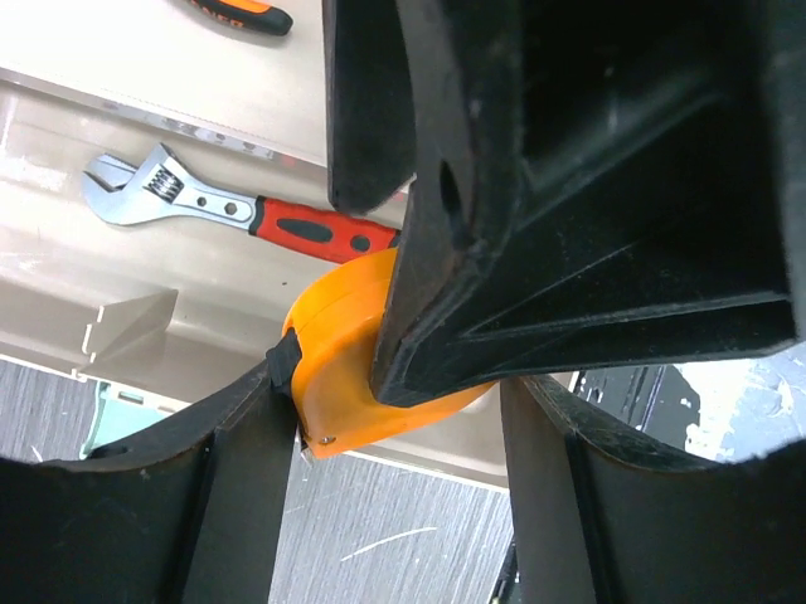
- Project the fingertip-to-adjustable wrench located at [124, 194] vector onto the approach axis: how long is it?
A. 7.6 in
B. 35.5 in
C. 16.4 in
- A
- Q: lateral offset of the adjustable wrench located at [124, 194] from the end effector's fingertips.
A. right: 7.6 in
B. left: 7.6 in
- B
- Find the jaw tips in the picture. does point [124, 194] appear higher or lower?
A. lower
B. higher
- B
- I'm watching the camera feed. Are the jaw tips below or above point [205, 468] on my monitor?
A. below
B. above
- B
